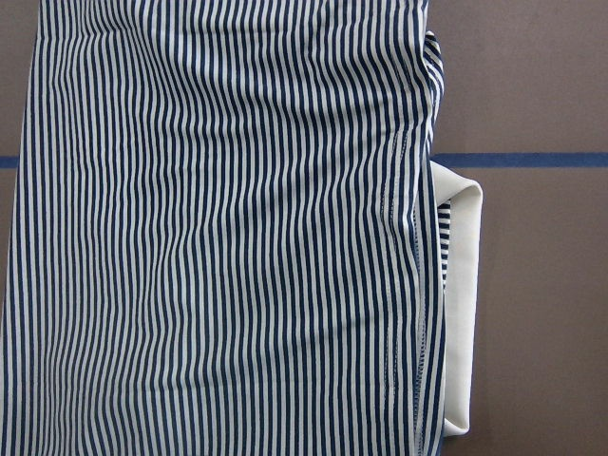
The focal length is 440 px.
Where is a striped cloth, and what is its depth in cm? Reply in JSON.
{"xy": [224, 284], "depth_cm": 31.1}
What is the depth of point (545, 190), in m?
0.288
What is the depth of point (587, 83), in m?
0.286
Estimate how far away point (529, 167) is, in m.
0.290
